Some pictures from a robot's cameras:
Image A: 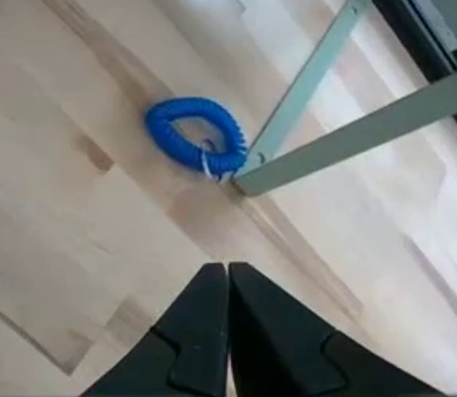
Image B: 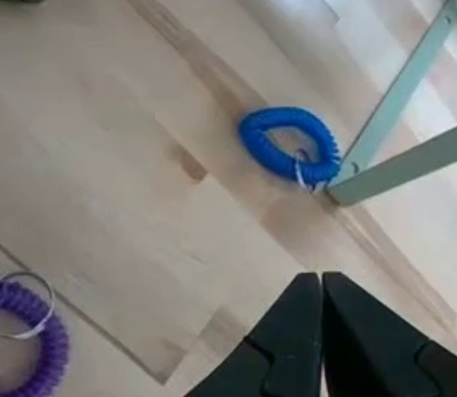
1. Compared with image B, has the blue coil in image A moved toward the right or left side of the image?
left
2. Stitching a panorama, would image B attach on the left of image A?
yes
